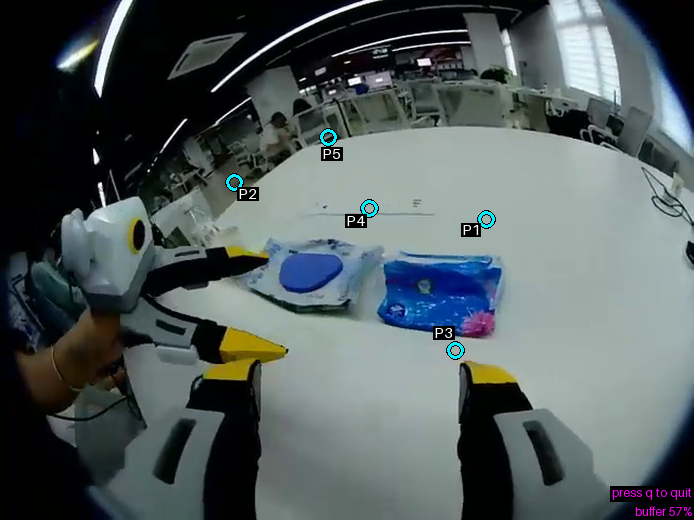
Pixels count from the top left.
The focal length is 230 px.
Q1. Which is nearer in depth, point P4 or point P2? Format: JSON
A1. {"result": "point P4"}

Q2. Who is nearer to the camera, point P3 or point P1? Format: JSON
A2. {"result": "point P3"}

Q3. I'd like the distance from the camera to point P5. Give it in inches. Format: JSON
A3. {"result_in": 105.9}

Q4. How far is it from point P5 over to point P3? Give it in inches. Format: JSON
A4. {"result_in": 121.9}

